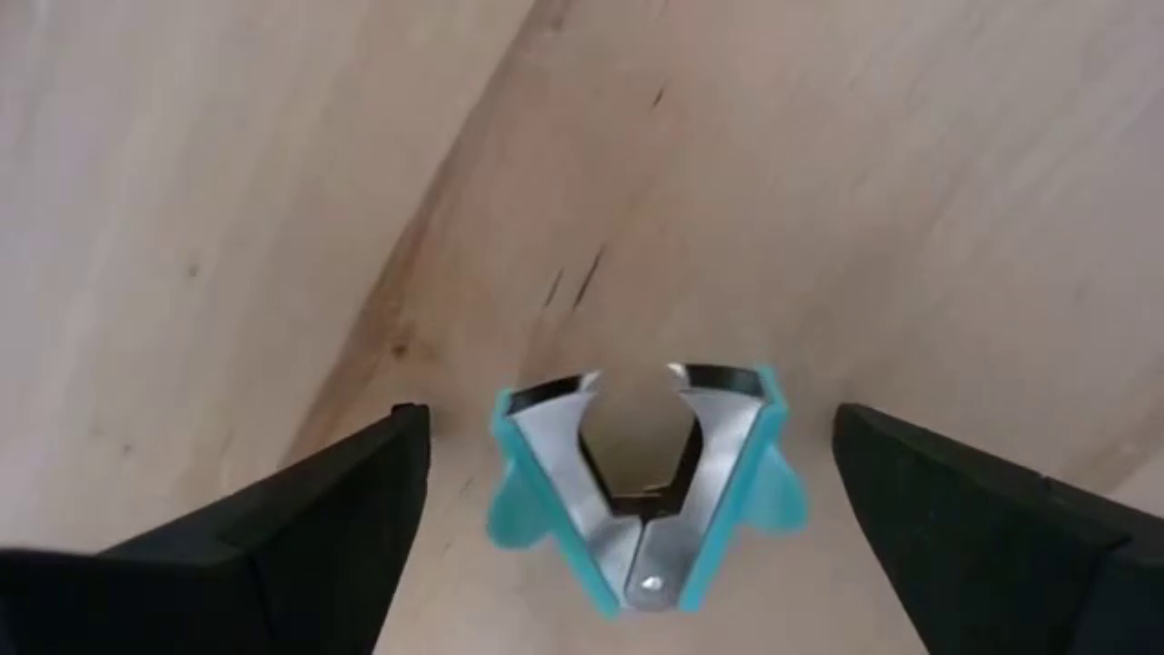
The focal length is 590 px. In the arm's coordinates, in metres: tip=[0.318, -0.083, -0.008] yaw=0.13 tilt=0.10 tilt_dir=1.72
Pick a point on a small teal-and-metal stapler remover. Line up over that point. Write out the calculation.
Small teal-and-metal stapler remover: at (644, 543)
Going straight down, the gripper lands at: (638, 422)
Gap right in the picture ≈ 0.000 m
Gap up in the picture ≈ -0.016 m
Picture right, in the arm's axes = (cos(yaw), sin(yaw)) = (cos(0.13), sin(0.13)) = (0.992, 0.130)
Picture up, in the arm's axes = (-sin(yaw), cos(yaw)) = (-0.130, 0.992)
Move = gap right · picture right + gap up · picture up = 0.000 · (0.992, 0.130) + (-0.016) · (-0.130, 0.992) = (0.002, -0.016) m
Goal = tip + move = (0.318, -0.083) + (0.002, -0.016) = (0.320, -0.099) m
Distance to move = √(0.002² + (-0.016)²) = 0.016 m
Lined up to begin with (within 0.02 m)? 0.016 < 0.02, so yes
